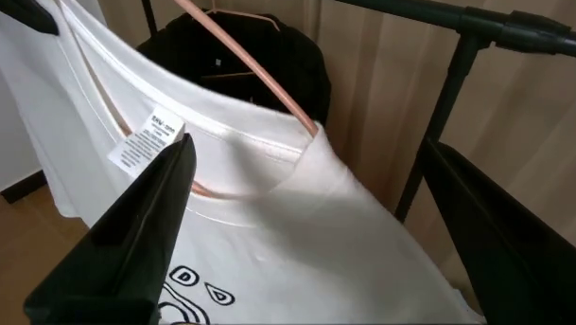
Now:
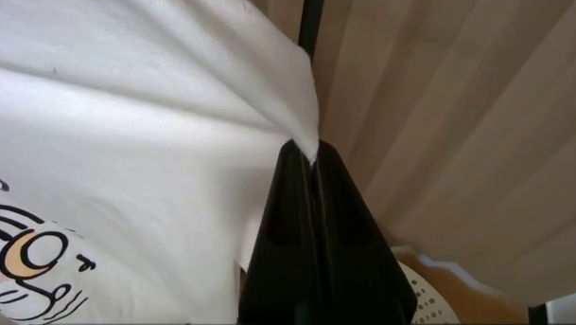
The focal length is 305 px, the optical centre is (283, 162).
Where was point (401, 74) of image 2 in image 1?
[505, 138]
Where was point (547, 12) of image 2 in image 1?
out of view
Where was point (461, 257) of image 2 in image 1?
out of view
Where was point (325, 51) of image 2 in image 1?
[426, 113]
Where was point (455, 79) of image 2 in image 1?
[569, 147]
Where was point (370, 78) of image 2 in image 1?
[470, 140]
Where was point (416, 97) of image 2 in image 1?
[521, 161]
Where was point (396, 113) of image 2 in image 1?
[498, 175]
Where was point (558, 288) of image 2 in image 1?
out of view
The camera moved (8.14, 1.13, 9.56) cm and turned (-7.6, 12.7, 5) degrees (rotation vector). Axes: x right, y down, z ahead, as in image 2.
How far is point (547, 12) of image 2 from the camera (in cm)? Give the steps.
Match in image 1: out of view, so can't triangulate
Estimated depth ~ 55.8 cm
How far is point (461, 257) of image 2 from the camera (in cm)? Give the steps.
Match in image 1: out of view, so can't triangulate
Estimated depth ~ 123.6 cm
